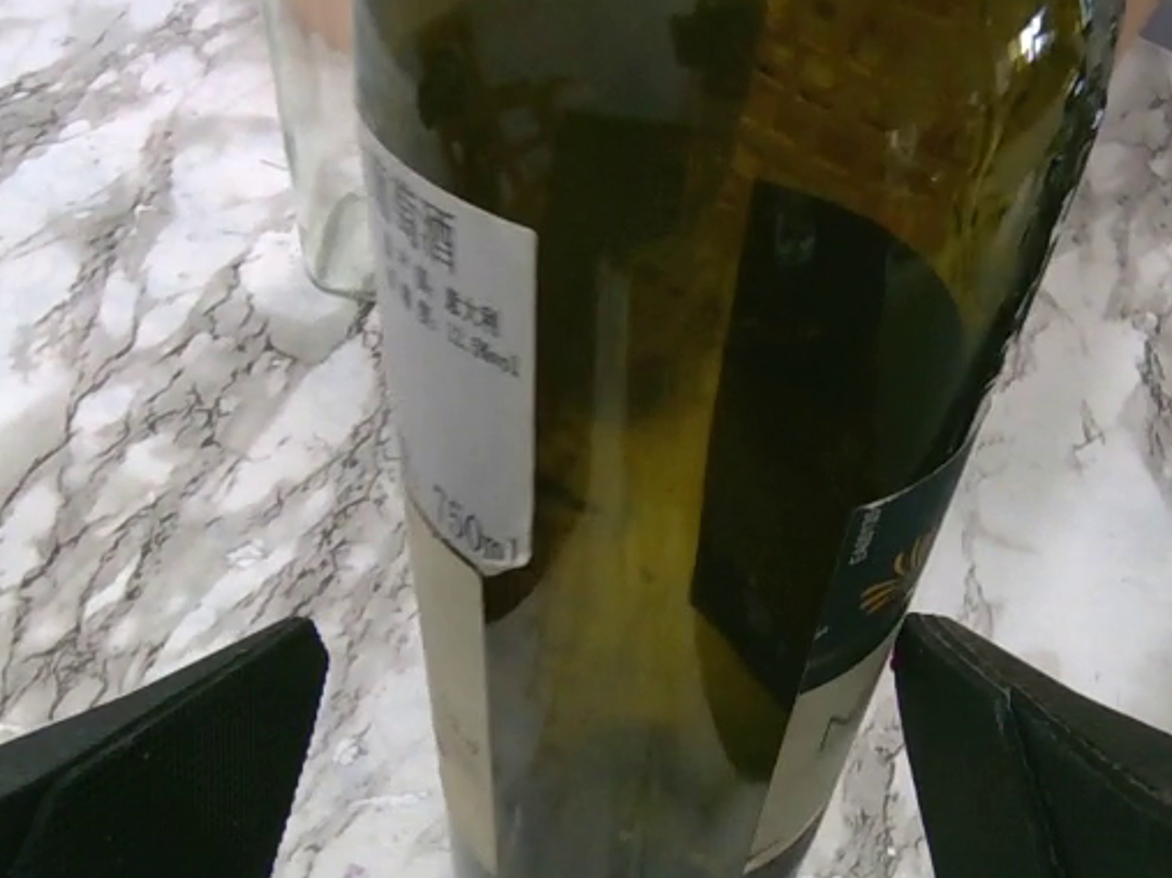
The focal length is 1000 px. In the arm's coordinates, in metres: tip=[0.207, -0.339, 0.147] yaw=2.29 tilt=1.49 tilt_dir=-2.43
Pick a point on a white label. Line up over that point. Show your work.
White label: at (451, 253)
Where the gripper would land: (605, 640)
Offset right in the picture ≈ -0.021 m
Offset up in the picture ≈ 0.000 m
Picture right, in the arm's axes = (cos(yaw), sin(yaw)) = (cos(2.29), sin(2.29)) = (-0.659, 0.752)
Picture up, in the arm's axes = (-sin(yaw), cos(yaw)) = (-0.752, -0.659)
Move = offset right × picture right + offset up × picture up = -0.021 × (-0.659, 0.752) + 0.000 × (-0.752, -0.659) = (0.014, -0.016) m
New position = tip + move = (0.207, -0.339) + (0.014, -0.016) = (0.221, -0.355) m
Length of the move = √(0.014² + (-0.016)²) = 0.021 m
Already lined up (within 0.02 m)? 0.021 ≥ 0.02, so no
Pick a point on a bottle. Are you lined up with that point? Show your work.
Bottle: at (722, 149)
Where the gripper would land: (605, 640)
Offset right in the picture ≈ 0.000 m
Offset up in the picture ≈ -0.003 m
Picture right, in the arm's axes = (cos(yaw), sin(yaw)) = (cos(2.29), sin(2.29)) = (-0.659, 0.752)
Picture up, in the arm's axes = (-sin(yaw), cos(yaw)) = (-0.752, -0.659)
Move = offset right × picture right + offset up × picture up = 0.000 × (-0.659, 0.752) + (-0.003) × (-0.752, -0.659) = (0.002, 0.002) m
New position = tip + move = (0.207, -0.339) + (0.002, 0.002) = (0.209, -0.337) m
Length of the move = √(0.002² + 0.002²) = 0.003 m
Lined up (within 0.02 m)? 0.003 < 0.02, so yes
